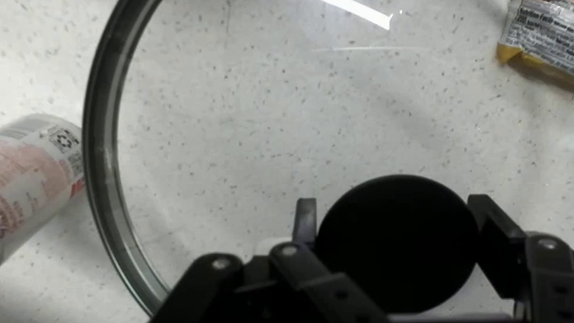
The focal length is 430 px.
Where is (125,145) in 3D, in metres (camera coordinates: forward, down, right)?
(0.288, -0.010, -0.104)

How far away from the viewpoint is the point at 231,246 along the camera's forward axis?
31.5 cm

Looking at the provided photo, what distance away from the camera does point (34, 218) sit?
22.3 cm

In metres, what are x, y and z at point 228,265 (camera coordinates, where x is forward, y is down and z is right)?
(0.115, 0.028, -0.015)

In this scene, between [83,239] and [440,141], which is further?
[83,239]

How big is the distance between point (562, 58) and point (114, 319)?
357 mm

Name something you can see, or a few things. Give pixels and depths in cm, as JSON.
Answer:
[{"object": "silver can", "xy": [13, 186], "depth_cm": 21.2}]

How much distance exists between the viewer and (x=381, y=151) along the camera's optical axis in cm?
28.3

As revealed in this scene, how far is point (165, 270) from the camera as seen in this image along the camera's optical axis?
0.323m

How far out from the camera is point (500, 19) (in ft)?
0.819

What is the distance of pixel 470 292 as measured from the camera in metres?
0.324

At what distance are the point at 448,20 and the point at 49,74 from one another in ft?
0.792

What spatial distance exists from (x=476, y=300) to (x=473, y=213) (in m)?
0.212

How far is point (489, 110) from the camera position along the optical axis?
27.0cm

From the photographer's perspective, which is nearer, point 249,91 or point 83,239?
point 249,91

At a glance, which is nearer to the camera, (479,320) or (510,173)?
(479,320)

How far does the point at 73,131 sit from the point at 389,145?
0.651ft

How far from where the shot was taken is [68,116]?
0.282 metres
